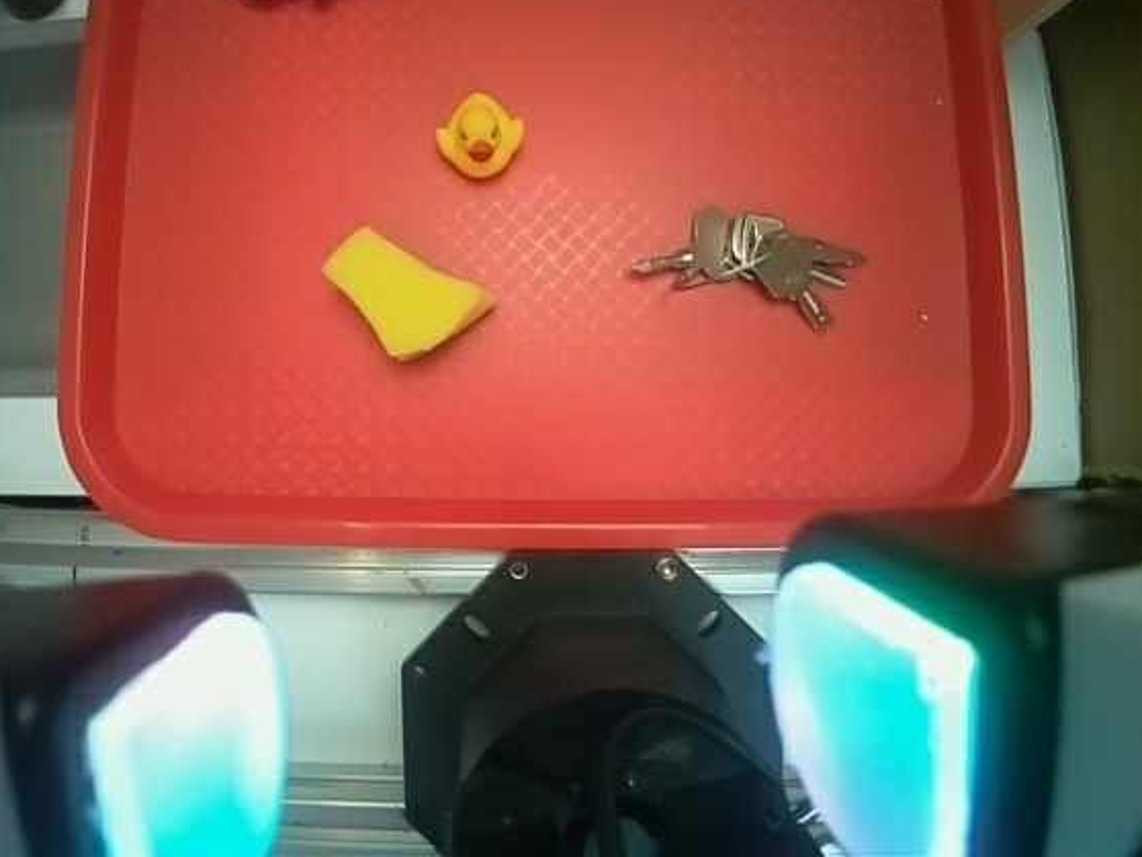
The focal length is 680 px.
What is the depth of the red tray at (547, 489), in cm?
29.3
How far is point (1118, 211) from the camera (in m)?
0.28
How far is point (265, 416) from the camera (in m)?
0.28
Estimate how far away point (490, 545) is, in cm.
27.2
